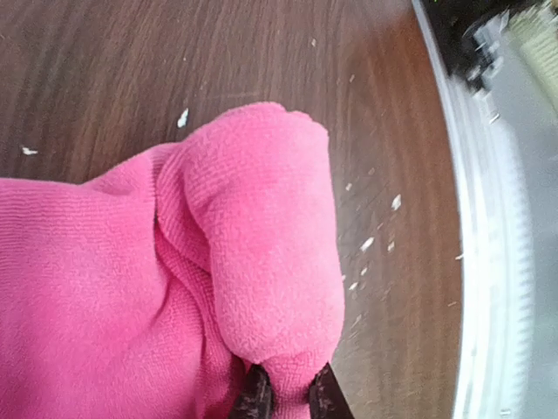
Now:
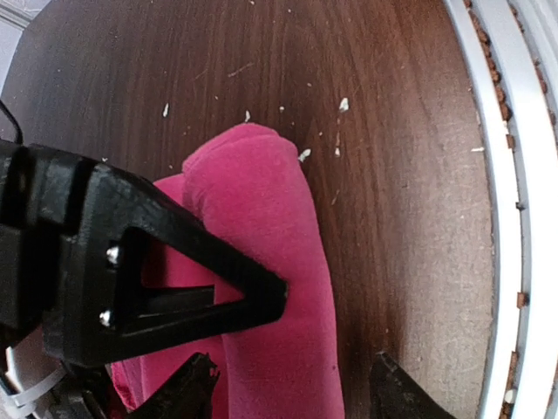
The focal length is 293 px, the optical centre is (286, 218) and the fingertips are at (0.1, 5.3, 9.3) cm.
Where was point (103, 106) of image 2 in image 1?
[40, 60]
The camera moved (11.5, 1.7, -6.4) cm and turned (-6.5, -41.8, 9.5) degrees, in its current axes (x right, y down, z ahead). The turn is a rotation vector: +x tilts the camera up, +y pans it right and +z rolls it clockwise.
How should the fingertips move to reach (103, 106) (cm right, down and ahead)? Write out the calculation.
In image 1: (40, 60)
Lens distortion: large, but it has little effect on this depth
With the camera's turn undone = (40, 60) rotated by (6.5, 41.8, -9.5) degrees = (271, 81)
Parallax in x = 271 − 103 = 168 px
Pixels from centre = 271 − 286 = -15 px
Depth = (focal length × move right − pixels from centre × move ahead) / parallax = (293 × 11.5 − (-15) × (-6.4)) / 168 = (3369.5 − 96) / 168 = 3273.5 / 168 = 19.5 cm
Right of the camera ≈ -14.9 cm
Down from the camera ≈ -9.1 cm
Offset = (right, down, depth) − fingertips = (-14.9, -9.1, 19.5) − (0.1, 5.3, 9.3) = (-15.0, -14.4, 10.2) cm
Between the fingers? no
